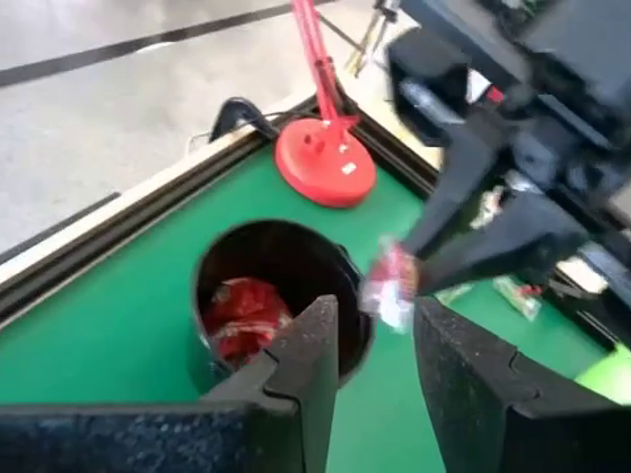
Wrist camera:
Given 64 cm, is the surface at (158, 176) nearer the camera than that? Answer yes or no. Yes.
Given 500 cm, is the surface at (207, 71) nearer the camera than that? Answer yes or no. Yes.
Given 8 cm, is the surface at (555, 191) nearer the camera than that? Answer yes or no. No.
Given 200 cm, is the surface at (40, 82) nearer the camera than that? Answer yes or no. Yes.
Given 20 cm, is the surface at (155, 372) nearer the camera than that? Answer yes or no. No.
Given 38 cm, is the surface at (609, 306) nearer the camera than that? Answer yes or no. Yes.
